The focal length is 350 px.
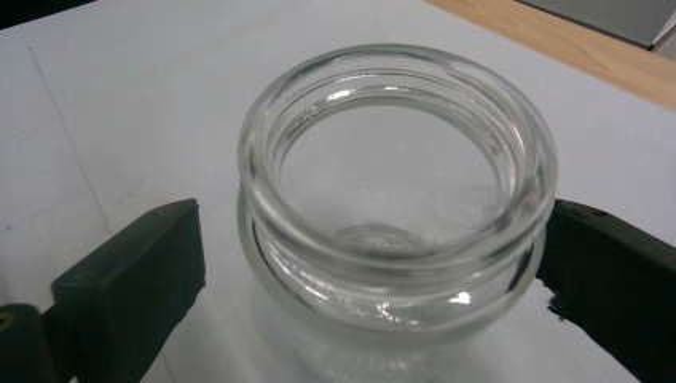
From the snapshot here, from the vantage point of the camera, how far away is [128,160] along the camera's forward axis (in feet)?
0.682

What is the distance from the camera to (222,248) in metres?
0.169

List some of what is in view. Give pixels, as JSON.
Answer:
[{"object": "jar", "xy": [394, 192]}]

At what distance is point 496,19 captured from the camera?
31.2 centimetres

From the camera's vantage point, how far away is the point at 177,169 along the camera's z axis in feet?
0.661

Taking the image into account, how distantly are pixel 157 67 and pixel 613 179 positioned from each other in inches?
12.20

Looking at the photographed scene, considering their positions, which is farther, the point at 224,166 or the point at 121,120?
the point at 121,120

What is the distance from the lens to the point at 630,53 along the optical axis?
0.898 ft

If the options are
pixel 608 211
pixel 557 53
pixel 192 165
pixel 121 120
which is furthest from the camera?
pixel 557 53

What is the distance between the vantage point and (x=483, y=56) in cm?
25.7

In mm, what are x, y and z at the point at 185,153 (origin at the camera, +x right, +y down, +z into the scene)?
(-92, -22, 209)

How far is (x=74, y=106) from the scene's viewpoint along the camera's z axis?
9.49 inches

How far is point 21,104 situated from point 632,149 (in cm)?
39.5

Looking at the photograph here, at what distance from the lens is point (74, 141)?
0.220 metres

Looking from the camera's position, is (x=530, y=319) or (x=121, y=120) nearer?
(x=530, y=319)

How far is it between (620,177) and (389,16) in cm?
21.3

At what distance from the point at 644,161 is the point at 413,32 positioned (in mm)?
181

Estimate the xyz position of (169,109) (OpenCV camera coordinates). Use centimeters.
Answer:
(-11.4, -5.6, 23.5)
